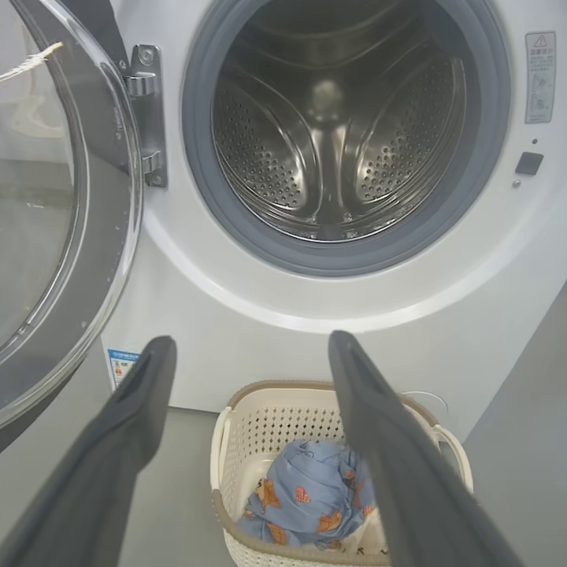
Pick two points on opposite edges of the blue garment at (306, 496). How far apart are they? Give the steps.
Real span ≈ 12.2 cm
Endpoints: (268, 470), (355, 529)
Span in the image = √((355 - 268)² + (529 - 470)²) = 105 px
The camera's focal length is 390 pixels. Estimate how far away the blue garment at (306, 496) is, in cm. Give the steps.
Distance from the camera = focal length × real span / span in the image = 390 × 12.2 / 105 = 45.3 cm
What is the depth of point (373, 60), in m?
0.588
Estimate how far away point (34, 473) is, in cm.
52.5
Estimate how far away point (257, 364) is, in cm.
54.8
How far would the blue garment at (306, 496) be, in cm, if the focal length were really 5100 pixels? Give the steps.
Distance from the camera = focal length × real span / span in the image = 5100 × 12.2 / 105 = 592.6 cm
